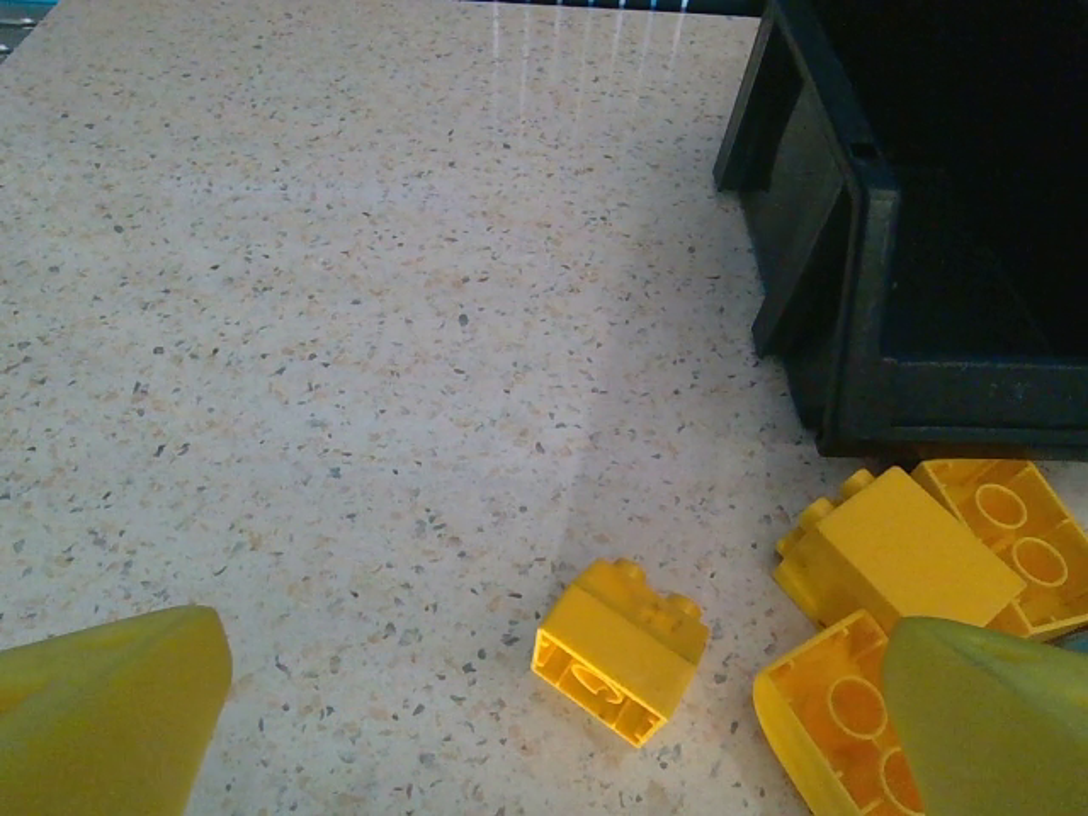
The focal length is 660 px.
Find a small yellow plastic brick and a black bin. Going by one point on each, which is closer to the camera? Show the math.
Small yellow plastic brick: at (621, 646), depth ≈ 13.6 cm
Black bin: at (905, 153), depth ≈ 29.4 cm
Compare the depths: 13.6 < 29.4
Closer to the camera: small yellow plastic brick
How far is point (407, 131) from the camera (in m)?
0.294
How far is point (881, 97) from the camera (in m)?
0.271
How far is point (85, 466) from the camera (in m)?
0.188
